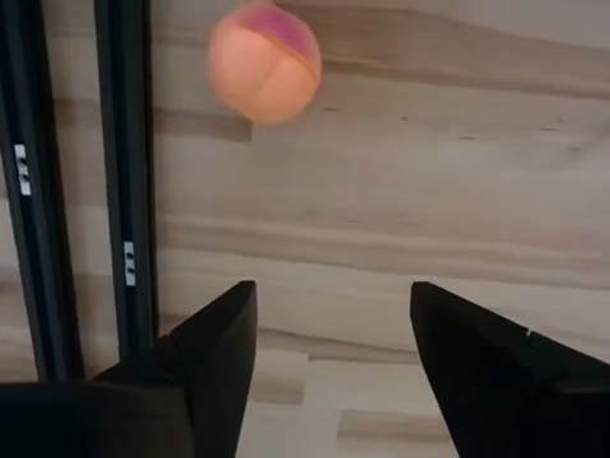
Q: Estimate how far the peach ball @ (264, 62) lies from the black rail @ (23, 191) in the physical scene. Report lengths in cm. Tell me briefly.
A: Straight-line distance, the black rail @ (23, 191) to the peach ball @ (264, 62): 16 centimetres.
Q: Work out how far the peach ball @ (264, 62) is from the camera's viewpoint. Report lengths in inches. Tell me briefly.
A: From the lens, the peach ball @ (264, 62) is about 7 inches away.
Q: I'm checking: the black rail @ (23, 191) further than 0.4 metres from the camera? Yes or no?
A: No
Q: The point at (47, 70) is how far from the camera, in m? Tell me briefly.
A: From the lens, the point at (47, 70) is about 0.22 metres away.
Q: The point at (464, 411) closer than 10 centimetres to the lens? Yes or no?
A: Yes
